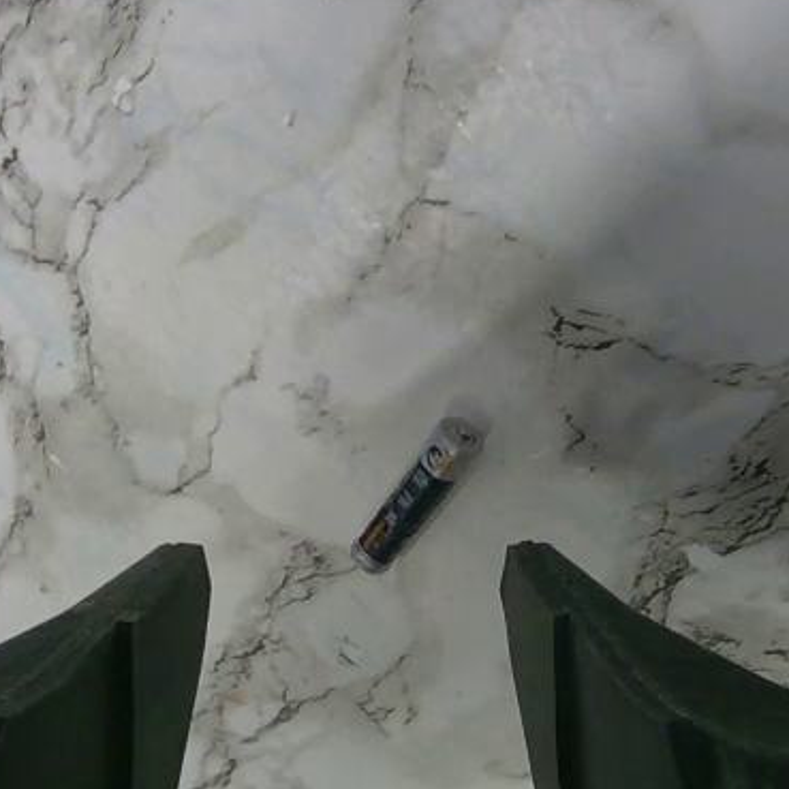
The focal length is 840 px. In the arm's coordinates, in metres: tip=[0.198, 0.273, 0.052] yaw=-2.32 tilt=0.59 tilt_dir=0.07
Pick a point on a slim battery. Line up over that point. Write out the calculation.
Slim battery: pixel (454, 445)
Where the gripper would land: (423, 491)
Gap right in the picture ~ 0.005 m
Gap up in the picture ~ 0.010 m
Picture right, in the arm's axes = (cos(yaw), sin(yaw)) = (cos(-2.32), sin(-2.32)) = (-0.681, -0.732)
Picture up, in the arm's axes = (-sin(yaw), cos(yaw)) = (0.732, -0.681)
Move = gap right * picture right + gap up * picture up = 0.005 * (-0.681, -0.732) + 0.010 * (0.732, -0.681) = (0.004, -0.010) m
Goal = tip + move = (0.198, 0.273) + (0.004, -0.010) = (0.202, 0.263) m
Length of the move = sqrt(0.004**2 + (-0.010)**2) = 0.011 m
Lined up before moving (within 0.02 m)? 0.011 < 0.02, so yes
